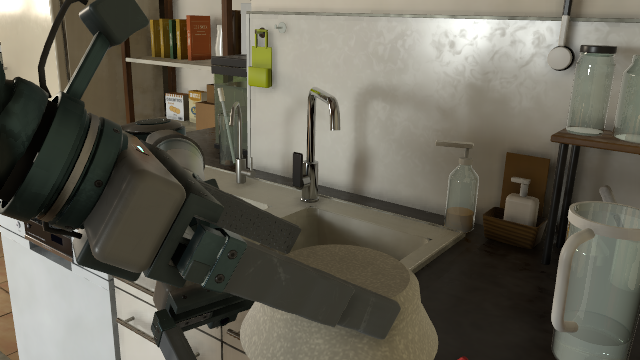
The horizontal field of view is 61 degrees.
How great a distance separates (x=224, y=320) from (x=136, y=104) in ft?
9.39

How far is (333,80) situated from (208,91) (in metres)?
1.34

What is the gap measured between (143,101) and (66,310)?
6.214 feet

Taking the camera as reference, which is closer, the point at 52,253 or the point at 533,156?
the point at 533,156

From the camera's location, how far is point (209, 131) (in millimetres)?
2420

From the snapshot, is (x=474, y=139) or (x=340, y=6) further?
(x=340, y=6)

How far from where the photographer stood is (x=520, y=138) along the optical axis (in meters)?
1.29

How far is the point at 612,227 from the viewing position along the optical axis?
0.72 metres

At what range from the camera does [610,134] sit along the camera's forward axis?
3.665 feet

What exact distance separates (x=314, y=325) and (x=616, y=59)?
3.460 feet

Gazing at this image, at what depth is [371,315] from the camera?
32.1cm

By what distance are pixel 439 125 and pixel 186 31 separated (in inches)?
77.17

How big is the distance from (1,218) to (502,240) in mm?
1478

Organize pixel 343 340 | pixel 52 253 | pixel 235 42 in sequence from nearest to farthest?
pixel 343 340
pixel 52 253
pixel 235 42

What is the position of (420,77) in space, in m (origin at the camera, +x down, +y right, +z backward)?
(-0.264, 0.259, -1.407)

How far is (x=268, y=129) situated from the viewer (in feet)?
5.79

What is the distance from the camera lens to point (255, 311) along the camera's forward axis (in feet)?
1.30

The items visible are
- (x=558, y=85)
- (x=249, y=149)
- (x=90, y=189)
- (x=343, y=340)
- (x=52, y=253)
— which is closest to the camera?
(x=90, y=189)

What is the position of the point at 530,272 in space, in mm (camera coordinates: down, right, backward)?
(191, 435, -1129)

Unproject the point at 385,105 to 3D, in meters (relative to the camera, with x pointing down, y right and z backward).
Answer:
(-0.202, 0.178, -1.486)

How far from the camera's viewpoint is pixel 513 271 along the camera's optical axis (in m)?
1.13

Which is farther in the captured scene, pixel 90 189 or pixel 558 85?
pixel 558 85

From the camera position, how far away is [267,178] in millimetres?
1737
